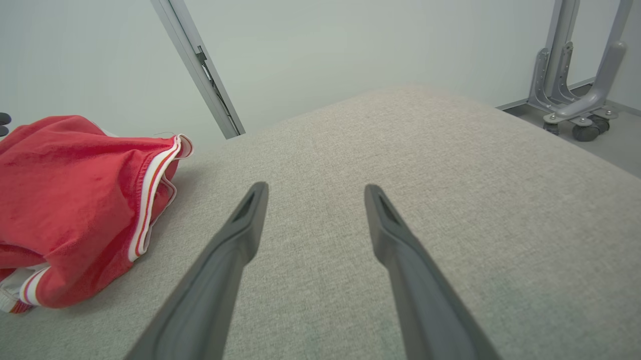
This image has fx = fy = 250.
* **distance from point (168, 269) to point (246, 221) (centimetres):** 18.5
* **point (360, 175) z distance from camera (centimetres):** 25.4
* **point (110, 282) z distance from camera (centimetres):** 21.9
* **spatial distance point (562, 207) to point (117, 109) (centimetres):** 87.5
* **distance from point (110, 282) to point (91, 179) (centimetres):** 9.9
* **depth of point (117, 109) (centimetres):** 63.2
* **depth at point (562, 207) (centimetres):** 18.1
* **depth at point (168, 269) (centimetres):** 21.6
